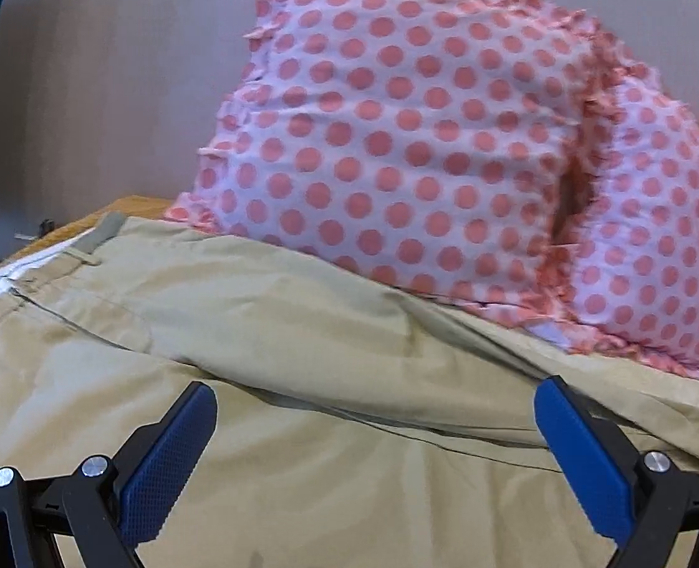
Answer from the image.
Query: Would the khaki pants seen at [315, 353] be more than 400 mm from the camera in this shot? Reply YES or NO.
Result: NO
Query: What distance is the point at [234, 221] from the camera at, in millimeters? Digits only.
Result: 431
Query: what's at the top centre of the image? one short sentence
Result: It's a pillow with a polka dot pattern and ruffled edges.
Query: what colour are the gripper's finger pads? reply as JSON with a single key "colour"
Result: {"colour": "blue"}
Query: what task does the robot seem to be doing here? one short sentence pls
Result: It seems to be handling a piece of clothing, perhaps to fold or pick it up.
